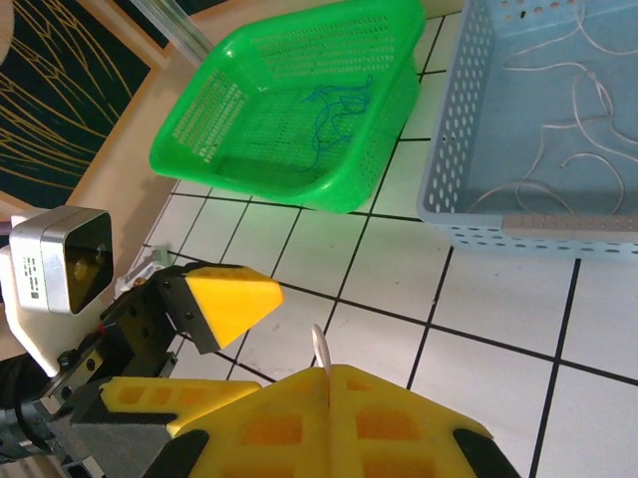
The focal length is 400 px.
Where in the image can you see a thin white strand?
[319,348]

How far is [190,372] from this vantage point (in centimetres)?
47.1

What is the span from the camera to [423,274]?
1.211 ft

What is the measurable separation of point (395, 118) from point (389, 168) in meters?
0.056

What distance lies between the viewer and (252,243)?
0.514 m

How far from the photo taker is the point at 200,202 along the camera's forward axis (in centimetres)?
62.2

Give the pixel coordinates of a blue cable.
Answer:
(333, 115)

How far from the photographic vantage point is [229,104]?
638 millimetres

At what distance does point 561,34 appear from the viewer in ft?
1.302

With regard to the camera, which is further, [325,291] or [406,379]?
[325,291]

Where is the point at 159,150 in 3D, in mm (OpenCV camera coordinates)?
(-230, -134, 567)

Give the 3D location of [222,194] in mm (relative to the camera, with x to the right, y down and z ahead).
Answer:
(-146, -74, 600)

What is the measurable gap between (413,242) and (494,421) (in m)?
0.171

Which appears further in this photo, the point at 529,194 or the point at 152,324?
the point at 529,194

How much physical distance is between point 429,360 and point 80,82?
0.660 metres

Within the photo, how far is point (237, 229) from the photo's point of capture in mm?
543

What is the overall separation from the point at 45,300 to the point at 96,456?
72mm

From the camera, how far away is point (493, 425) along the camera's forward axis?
0.287 meters

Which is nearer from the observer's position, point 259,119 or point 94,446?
point 94,446
